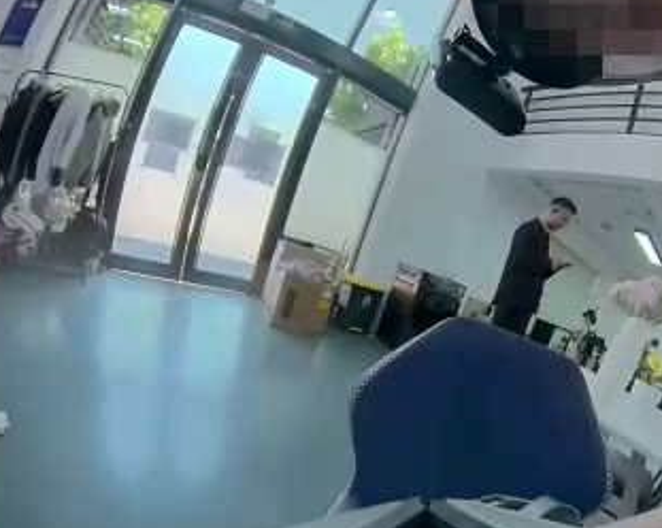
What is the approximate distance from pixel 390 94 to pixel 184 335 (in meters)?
2.954

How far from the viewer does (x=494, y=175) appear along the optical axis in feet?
12.064

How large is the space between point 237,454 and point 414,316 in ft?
6.790

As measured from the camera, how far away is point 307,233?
3.353m

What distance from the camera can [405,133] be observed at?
336.0cm

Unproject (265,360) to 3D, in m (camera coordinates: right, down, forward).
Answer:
(-0.423, 0.580, 1.961)

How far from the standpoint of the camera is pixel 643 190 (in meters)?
2.097

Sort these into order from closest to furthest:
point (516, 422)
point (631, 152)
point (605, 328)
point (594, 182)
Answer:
point (516, 422) < point (631, 152) < point (594, 182) < point (605, 328)

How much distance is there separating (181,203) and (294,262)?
117.0 centimetres

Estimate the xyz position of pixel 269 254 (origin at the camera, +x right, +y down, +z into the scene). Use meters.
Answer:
(-0.598, -0.099, 3.256)

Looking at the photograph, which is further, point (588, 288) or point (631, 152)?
point (588, 288)

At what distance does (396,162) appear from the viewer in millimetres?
3326

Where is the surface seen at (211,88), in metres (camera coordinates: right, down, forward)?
(-1.080, -1.555, 2.851)

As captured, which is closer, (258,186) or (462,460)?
(462,460)

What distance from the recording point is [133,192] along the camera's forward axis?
2.797 meters

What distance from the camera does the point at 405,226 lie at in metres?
3.455

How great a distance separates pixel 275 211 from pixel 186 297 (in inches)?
44.33

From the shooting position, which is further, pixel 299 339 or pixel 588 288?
pixel 588 288

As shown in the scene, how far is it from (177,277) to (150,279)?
269mm

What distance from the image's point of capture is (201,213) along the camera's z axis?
3.023m

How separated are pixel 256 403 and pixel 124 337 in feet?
2.869

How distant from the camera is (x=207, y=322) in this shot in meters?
2.292

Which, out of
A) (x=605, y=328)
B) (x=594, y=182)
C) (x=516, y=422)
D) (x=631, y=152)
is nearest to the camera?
(x=516, y=422)
